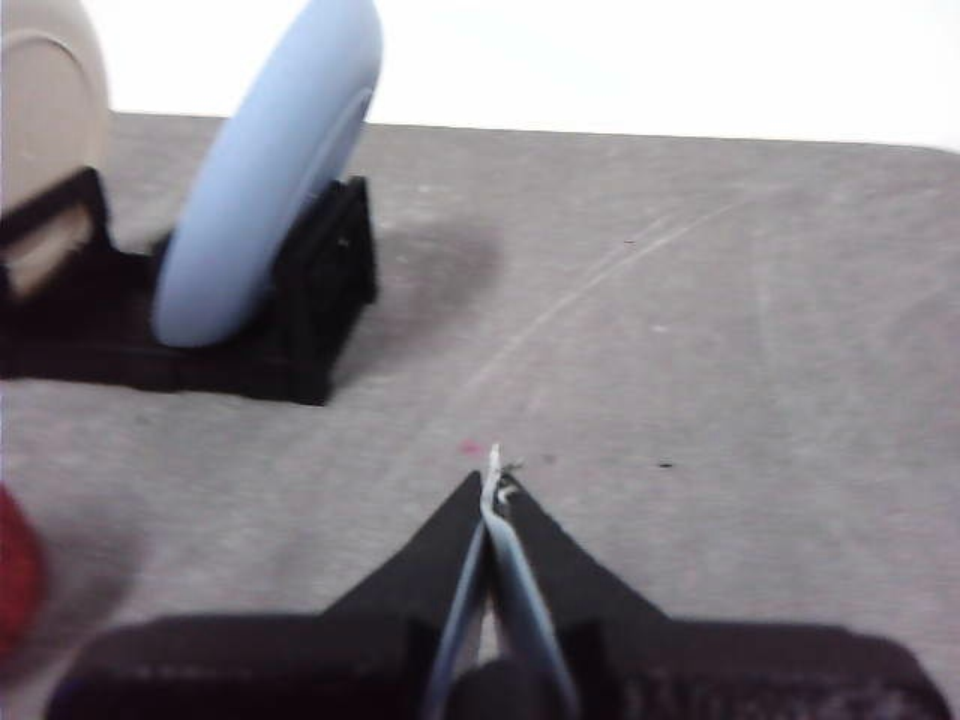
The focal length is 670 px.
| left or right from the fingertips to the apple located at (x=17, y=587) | Left |
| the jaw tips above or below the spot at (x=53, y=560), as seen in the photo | Above |
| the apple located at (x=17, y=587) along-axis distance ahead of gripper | 7 cm |
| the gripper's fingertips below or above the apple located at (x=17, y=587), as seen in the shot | Above |
